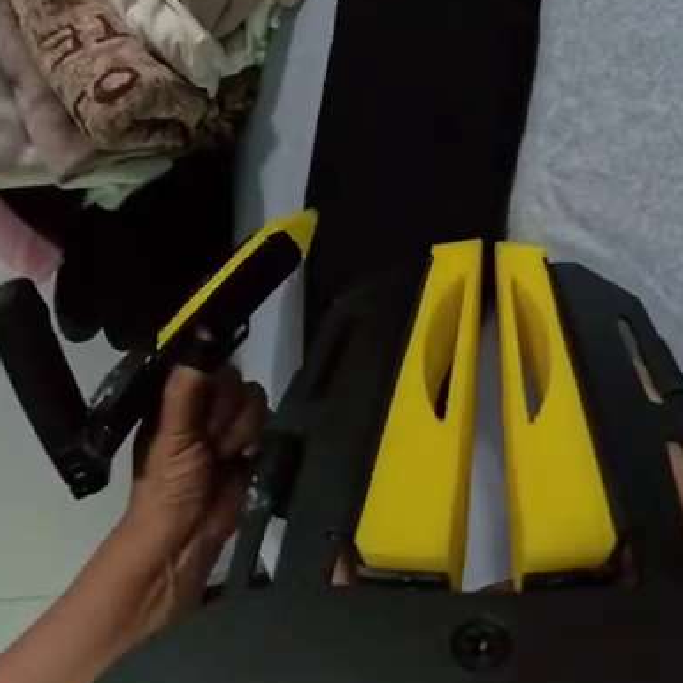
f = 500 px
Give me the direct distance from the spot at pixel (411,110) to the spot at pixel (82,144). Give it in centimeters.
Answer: 35 cm.
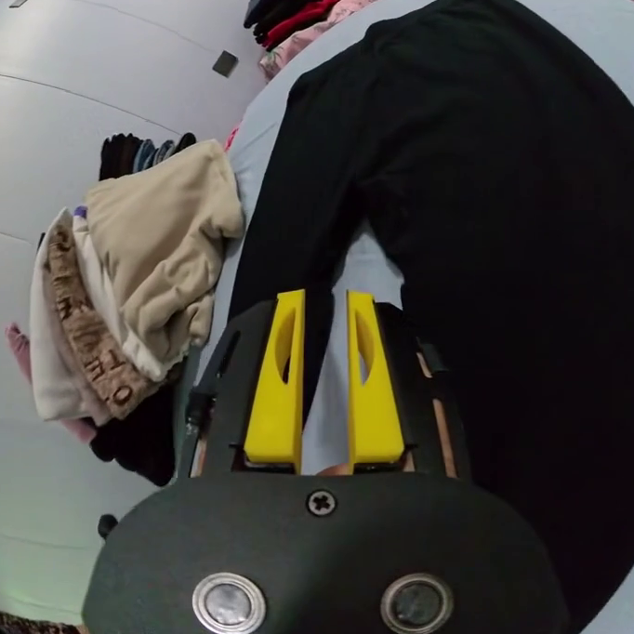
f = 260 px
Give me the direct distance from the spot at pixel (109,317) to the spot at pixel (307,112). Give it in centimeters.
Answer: 62 cm.
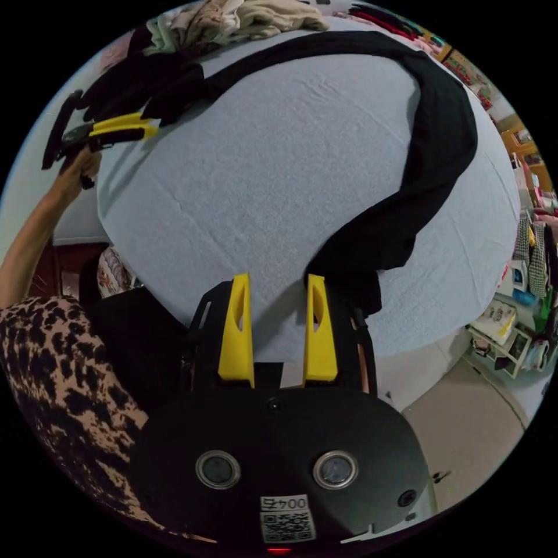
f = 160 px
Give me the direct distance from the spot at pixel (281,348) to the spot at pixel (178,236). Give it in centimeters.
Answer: 31 cm.
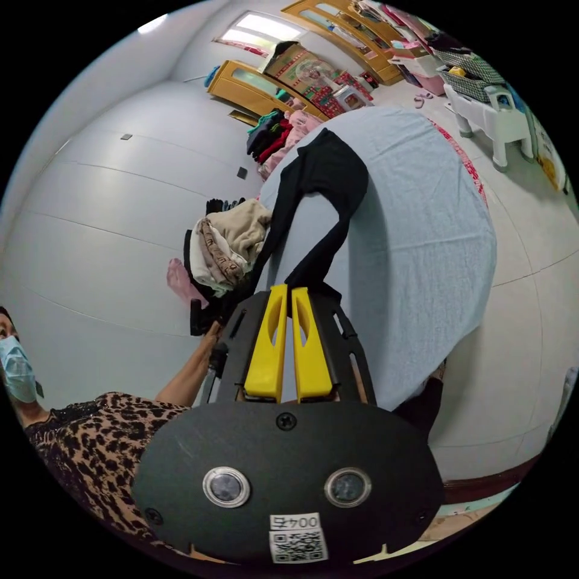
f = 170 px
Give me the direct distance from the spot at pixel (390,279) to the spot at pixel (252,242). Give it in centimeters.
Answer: 87 cm.
